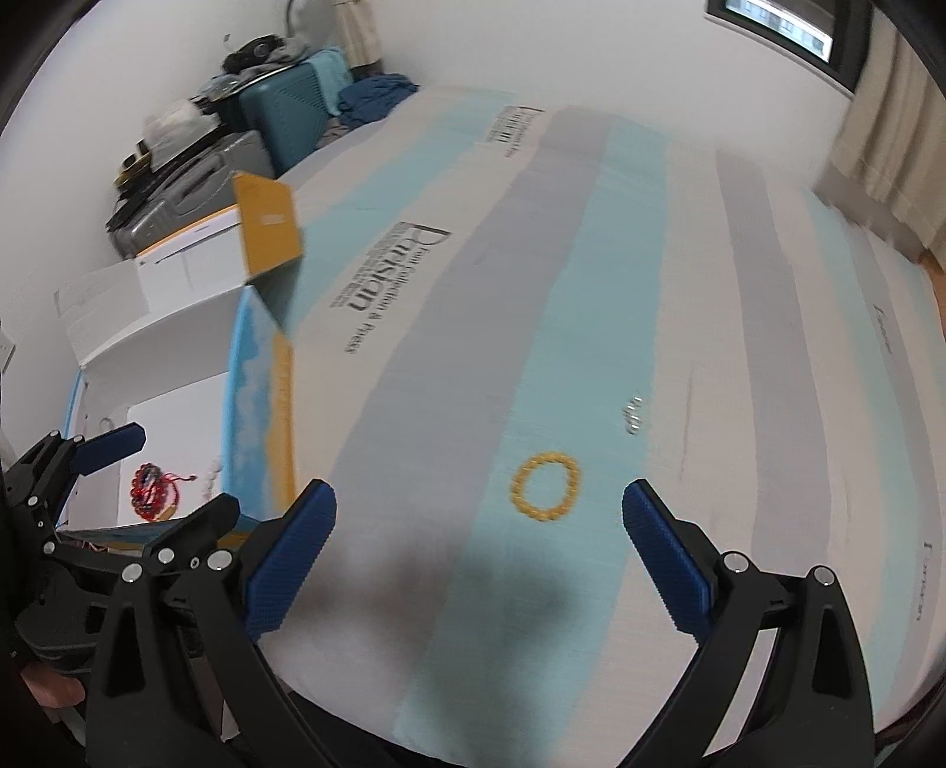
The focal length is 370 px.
Suppose the image is cut down the middle and the two halves trade places. Would the part of the grey suitcase seen at column 198, row 190 then sit in the right-hand half?
(A) yes (B) no

A

Pushing it toward the image centre, which direction does the box seen at column 178, row 348 go: right or left?
(A) left (B) right

B

